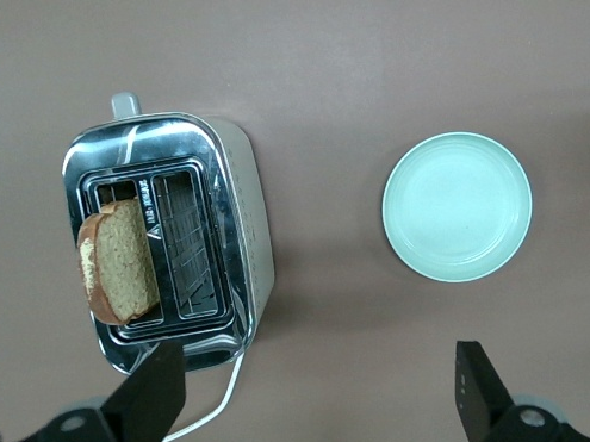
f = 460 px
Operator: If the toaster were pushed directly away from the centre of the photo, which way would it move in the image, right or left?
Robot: Left.
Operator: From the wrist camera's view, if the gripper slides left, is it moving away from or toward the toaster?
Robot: Toward.
